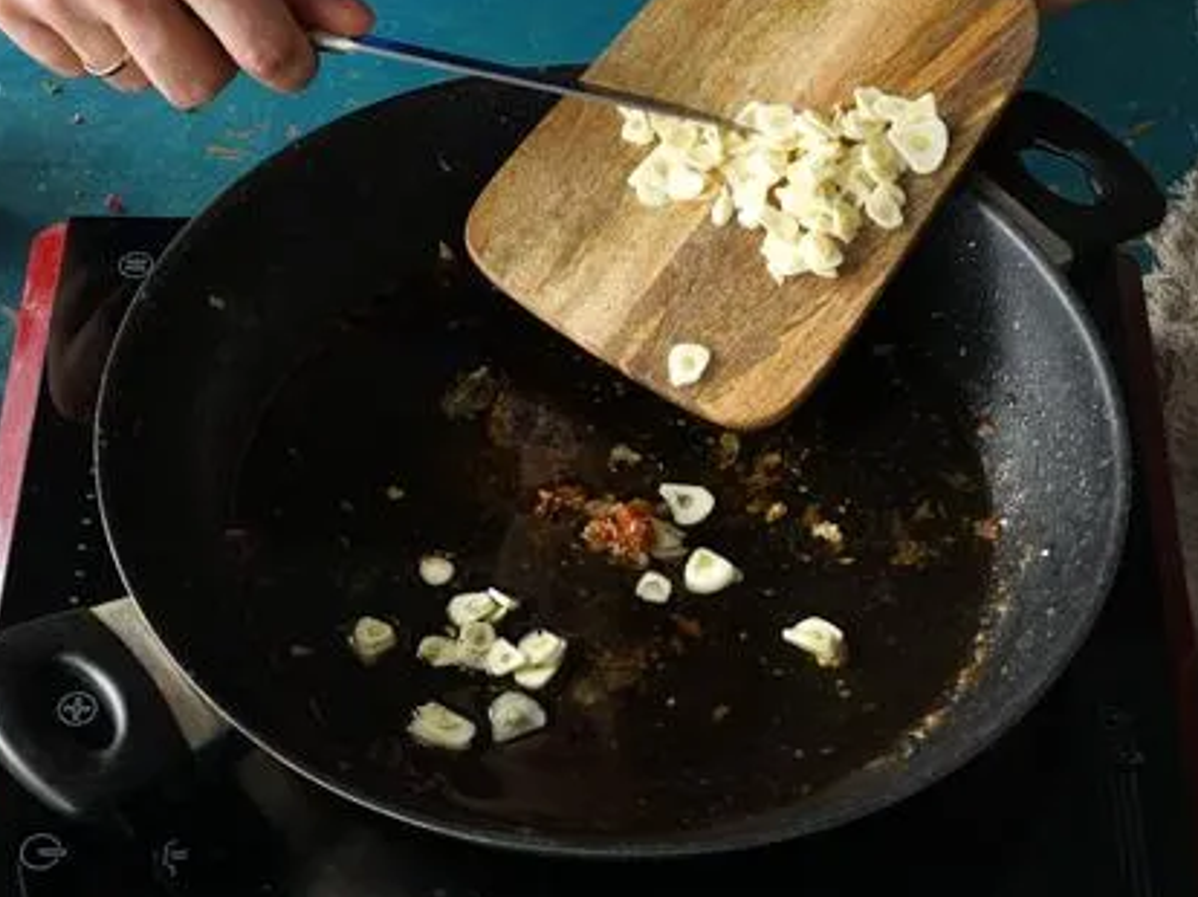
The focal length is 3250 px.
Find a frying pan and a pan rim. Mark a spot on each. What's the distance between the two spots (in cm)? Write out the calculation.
Frying pan: at (533, 481), depth ≈ 95.3 cm
Pan rim: at (664, 843), depth ≈ 81.2 cm
Gap across the image ≈ 9.1 cm
Depth gap = 95.3 - 81.2 = 14.1 cm
Distance = √(gap across the image² + depth gap²) = √(9.1² + 14.1²) = 16.8 cm
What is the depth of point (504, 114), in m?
1.009
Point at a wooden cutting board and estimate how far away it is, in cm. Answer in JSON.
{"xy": [797, 47], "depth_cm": 99.4}
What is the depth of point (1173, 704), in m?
0.886
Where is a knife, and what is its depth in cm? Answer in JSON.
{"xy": [507, 73], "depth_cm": 94.8}
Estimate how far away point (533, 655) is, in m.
0.900
